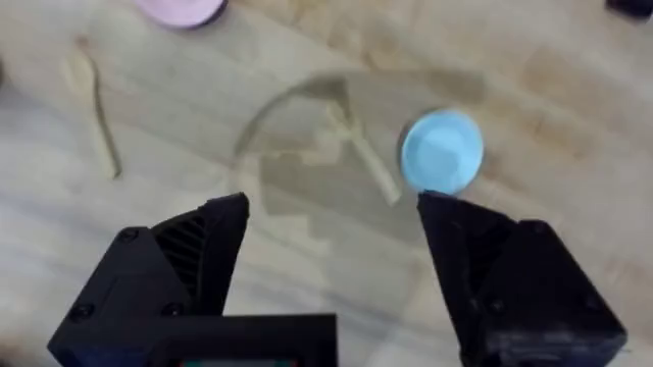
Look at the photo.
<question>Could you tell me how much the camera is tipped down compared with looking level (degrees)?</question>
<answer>77</answer>
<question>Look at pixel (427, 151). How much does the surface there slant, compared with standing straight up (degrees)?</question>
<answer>85</answer>
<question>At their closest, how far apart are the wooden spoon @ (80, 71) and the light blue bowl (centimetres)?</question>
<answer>26</answer>
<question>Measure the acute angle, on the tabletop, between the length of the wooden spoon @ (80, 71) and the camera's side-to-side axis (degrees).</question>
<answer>74</answer>
